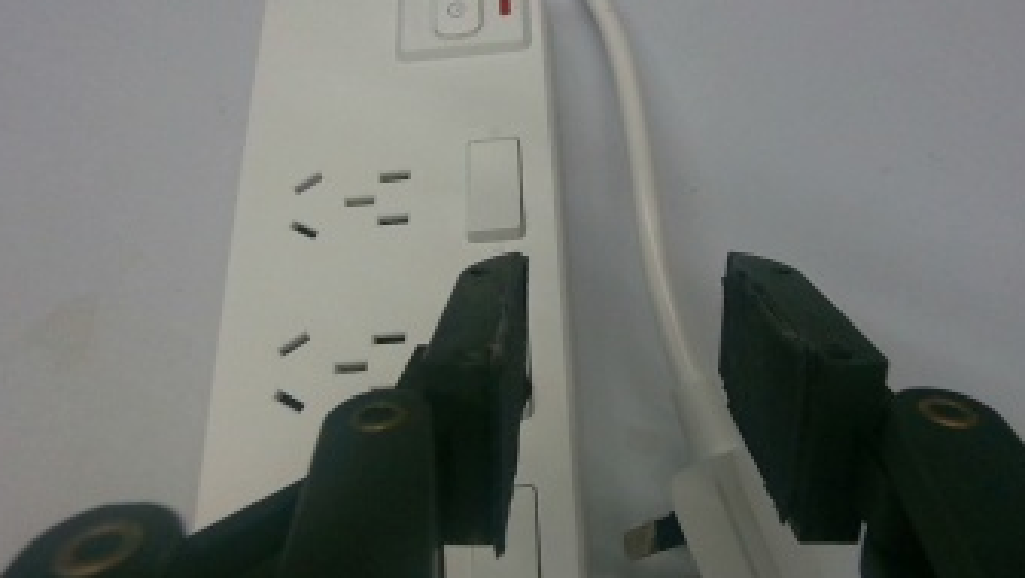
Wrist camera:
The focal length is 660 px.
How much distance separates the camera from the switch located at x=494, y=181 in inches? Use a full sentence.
Measured from the camera, the switch located at x=494, y=181 is 6.6 inches away.

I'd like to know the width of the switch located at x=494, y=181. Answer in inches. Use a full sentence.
The switch located at x=494, y=181 has a width of 0.5 inches.

